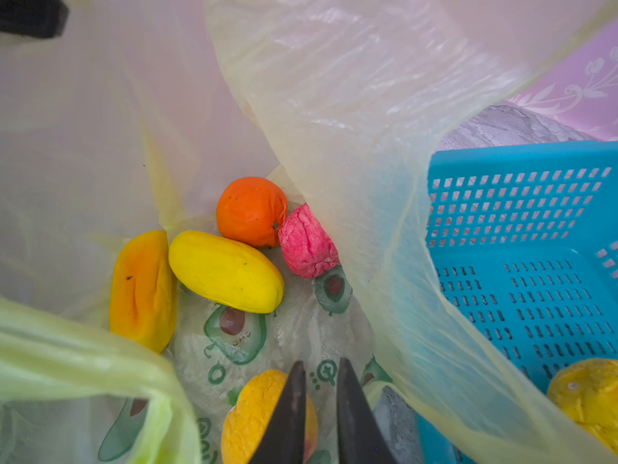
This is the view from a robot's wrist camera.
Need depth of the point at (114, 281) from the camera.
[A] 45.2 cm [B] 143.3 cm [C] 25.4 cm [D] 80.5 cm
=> C
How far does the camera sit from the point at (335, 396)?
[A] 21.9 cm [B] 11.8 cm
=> A
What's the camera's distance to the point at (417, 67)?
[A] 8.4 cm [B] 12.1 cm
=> A
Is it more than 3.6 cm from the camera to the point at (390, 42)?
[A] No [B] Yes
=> B
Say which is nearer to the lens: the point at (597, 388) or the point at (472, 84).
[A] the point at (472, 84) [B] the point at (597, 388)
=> A
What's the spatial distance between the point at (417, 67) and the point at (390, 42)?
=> 1.2 cm
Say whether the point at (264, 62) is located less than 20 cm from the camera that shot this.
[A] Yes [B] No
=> A
